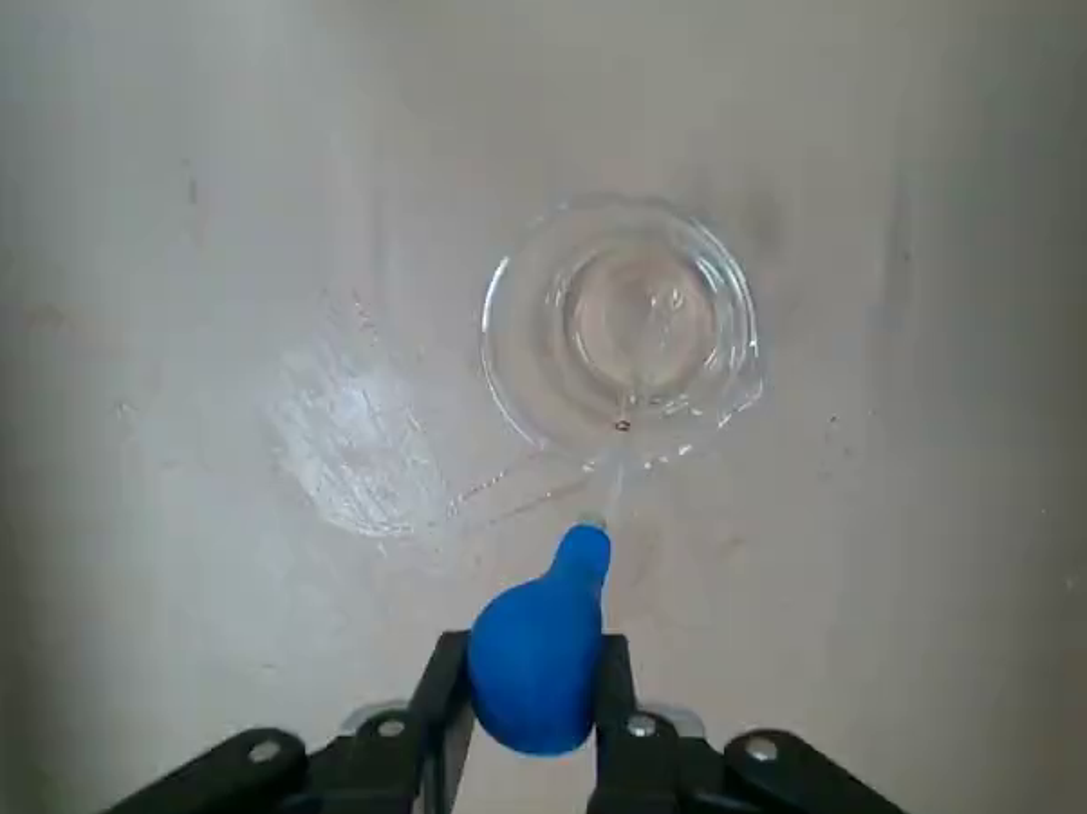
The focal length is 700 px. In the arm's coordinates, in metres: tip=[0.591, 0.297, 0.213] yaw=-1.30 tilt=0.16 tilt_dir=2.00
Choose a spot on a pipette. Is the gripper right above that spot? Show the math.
Pipette: at (538, 648)
Going straight down, the gripper lands at: (536, 666)
Error right in the picture ≈ 0.005 m
Error up in the picture ≈ 0.014 m
Picture right, in the arm's axes = (cos(yaw), sin(yaw)) = (cos(-1.30), sin(-1.30)) = (0.267, -0.964)
Picture up, in the arm's axes = (-sin(yaw), cos(yaw)) = (0.964, 0.267)
Move = error right × picture right + error up × picture up = 0.005 × (0.267, -0.964) + 0.014 × (0.964, 0.267) = (0.015, -0.001) m
Goal = tip + move = (0.591, 0.297) + (0.015, -0.001) = (0.606, 0.296) m
Distance to move = √(0.015² + (-0.001)²) = 0.015 m
Lined up (within 0.02 m)? 0.015 < 0.02, so yes
